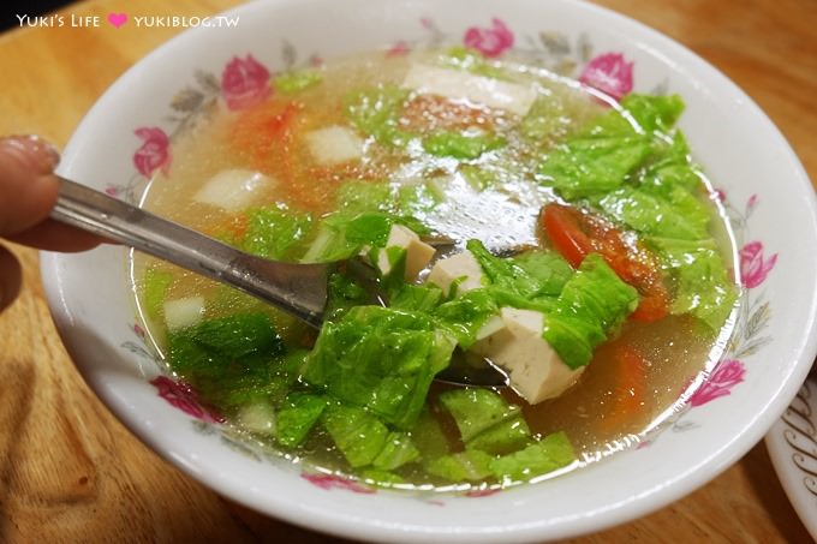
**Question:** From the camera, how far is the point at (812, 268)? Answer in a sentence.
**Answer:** The estimated depth of the point at (812, 268) from the camera is 0.302 metres.

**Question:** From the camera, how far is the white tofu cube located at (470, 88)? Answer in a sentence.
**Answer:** The estimated depth of the white tofu cube located at (470, 88) from the camera is 0.392 metres.

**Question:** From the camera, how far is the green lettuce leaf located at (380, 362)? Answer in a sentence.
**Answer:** The estimated depth of the green lettuce leaf located at (380, 362) from the camera is 0.286 metres.

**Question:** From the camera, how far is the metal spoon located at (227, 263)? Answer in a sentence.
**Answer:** The estimated depth of the metal spoon located at (227, 263) from the camera is 0.283 metres.

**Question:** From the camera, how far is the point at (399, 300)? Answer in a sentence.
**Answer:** The estimated depth of the point at (399, 300) from the camera is 0.301 metres.

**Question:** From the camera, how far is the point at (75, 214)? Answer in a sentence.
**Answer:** The estimated depth of the point at (75, 214) from the camera is 0.258 metres.

